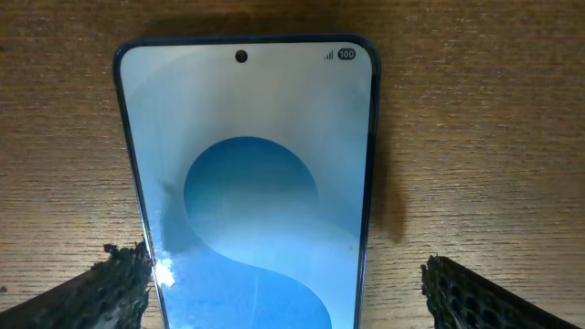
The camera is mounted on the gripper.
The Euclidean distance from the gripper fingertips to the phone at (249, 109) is 2.0 inches.
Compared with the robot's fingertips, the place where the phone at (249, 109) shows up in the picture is higher.
